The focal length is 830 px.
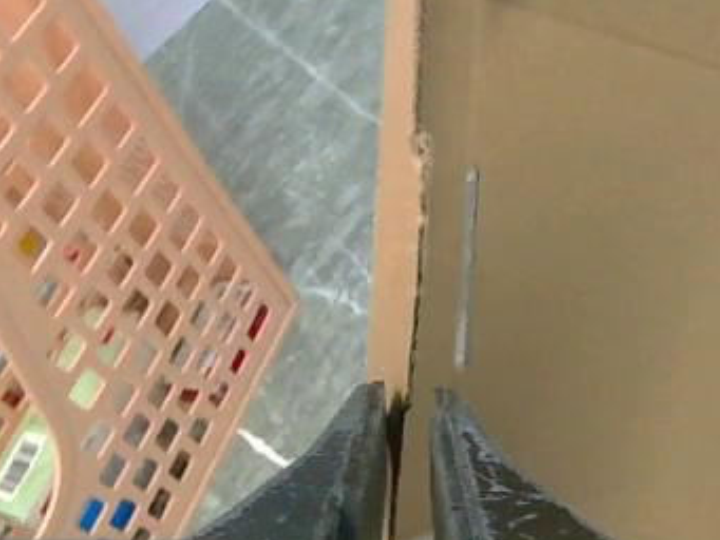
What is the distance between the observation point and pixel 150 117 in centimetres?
35.6

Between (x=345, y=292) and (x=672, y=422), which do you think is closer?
(x=672, y=422)

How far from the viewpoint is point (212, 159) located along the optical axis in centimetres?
58.0

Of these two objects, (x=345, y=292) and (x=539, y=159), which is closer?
(x=539, y=159)

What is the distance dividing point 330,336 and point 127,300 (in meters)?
0.13

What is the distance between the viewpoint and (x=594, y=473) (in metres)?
0.20

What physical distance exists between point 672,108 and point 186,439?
284mm

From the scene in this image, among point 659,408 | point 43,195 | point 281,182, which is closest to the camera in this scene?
point 659,408

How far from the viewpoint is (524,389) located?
189 mm

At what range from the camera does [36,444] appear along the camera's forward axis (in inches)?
15.84

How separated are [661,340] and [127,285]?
0.741 ft

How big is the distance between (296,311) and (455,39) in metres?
0.32

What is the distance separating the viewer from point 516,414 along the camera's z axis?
187 millimetres

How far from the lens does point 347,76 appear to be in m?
0.59

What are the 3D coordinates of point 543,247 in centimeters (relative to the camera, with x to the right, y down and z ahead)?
(4.3, -0.5, 19.3)

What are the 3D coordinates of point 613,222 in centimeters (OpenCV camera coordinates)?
(6.6, -1.2, 21.1)

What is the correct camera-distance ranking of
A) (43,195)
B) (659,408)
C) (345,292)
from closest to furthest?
(659,408)
(43,195)
(345,292)

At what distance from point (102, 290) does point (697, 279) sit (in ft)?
0.76

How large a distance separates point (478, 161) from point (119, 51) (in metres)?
0.21

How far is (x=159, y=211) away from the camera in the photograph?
0.37m

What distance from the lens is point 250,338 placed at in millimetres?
452

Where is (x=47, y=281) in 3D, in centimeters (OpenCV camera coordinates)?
(-12.1, 0.5, 32.9)

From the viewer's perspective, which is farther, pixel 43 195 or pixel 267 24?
pixel 267 24
